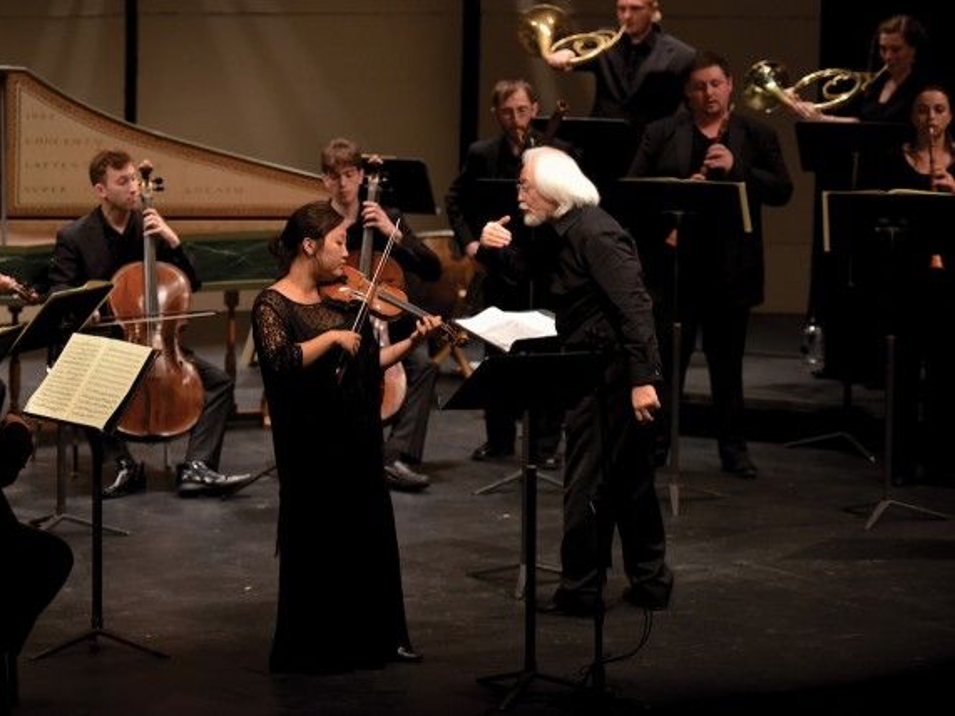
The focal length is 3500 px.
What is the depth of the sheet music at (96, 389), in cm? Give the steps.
Endpoints: (23, 412), (153, 351)
Physical span ≈ 39.2 cm
Span in the image = √((153 − 23)² + (412 − 351)²) = 144 px
Distance from the camera = focal length × physical span / span in the image = 3500 × 39.2 / 144 = 952.8 cm
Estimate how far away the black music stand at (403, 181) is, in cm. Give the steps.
Endpoints: (364, 172), (429, 172)
Physical span ≈ 26.4 cm
Span in the image = 429 − 364 = 65 px
Distance from the camera = focal length × physical span / span in the image = 3500 × 26.4 / 65 = 1421.5 cm
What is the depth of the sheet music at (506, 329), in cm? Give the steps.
Endpoints: (455, 324), (557, 333)
Physical span ≈ 30.7 cm
Span in the image = √((557 − 455)² + (333 − 324)²) = 102 px
Distance from the camera = focal length × physical span / span in the image = 3500 × 30.7 / 102 = 1053.4 cm
